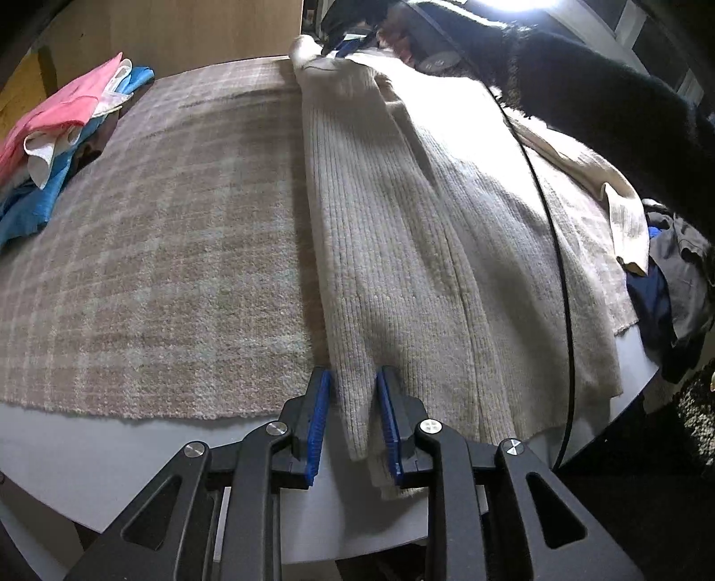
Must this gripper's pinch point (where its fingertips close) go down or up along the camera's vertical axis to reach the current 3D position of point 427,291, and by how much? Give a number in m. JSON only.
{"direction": "up", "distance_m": 0.040}

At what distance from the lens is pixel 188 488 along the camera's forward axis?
0.160ft

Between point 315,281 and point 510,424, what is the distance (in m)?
0.123

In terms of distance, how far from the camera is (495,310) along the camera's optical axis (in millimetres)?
145

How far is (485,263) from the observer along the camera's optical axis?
0.157m

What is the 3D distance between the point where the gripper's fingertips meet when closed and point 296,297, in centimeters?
4.6

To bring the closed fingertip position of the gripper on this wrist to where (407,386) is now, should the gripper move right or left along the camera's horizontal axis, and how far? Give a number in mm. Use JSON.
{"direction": "right", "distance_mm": 23}

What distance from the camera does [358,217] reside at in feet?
0.462

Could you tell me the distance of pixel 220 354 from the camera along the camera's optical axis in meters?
0.117

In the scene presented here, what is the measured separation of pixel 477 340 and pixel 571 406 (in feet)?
0.309

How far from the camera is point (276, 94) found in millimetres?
226

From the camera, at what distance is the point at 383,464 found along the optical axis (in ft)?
0.331

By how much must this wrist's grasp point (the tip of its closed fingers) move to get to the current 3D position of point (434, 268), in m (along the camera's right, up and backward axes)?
(0.041, 0.052, -0.003)

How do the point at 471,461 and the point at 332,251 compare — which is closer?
the point at 471,461

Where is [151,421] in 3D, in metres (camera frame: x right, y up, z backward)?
(-0.098, -0.058, -0.097)

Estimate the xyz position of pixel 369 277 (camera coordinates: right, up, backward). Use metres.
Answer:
(0.007, 0.011, -0.126)

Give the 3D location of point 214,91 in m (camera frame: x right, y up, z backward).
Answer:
(-0.166, 0.252, -0.223)

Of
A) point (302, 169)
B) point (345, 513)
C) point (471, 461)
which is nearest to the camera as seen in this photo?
point (471, 461)

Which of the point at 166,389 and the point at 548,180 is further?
the point at 548,180

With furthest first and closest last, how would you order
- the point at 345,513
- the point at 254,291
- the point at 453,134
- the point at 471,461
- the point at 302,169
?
the point at 453,134 > the point at 302,169 > the point at 254,291 > the point at 345,513 > the point at 471,461

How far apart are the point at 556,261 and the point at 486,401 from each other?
13.6 cm

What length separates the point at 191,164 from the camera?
0.544 ft

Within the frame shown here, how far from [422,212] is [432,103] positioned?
0.219m

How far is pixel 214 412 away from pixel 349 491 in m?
0.070

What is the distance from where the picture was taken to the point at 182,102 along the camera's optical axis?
207 millimetres

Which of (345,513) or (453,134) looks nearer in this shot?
(345,513)

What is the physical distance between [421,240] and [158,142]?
0.826 feet
